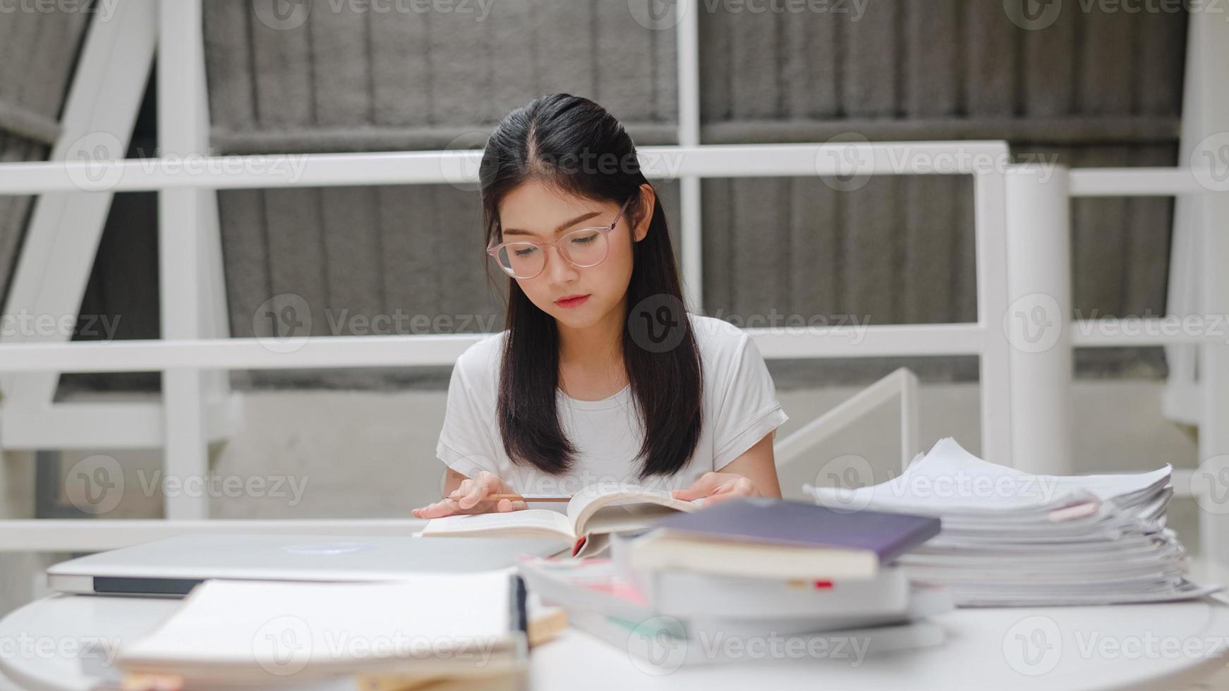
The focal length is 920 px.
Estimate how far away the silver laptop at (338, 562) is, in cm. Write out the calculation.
Edge pixels: (48, 582), (554, 539)
Real size: about 34.5 cm
Apparent size = sqrt((554 - 48)^2 + (582 - 539)^2) = 508 px
Distance from the camera = focal length * real size / apparent size = 920 * 34.5 / 508 = 62.5 cm
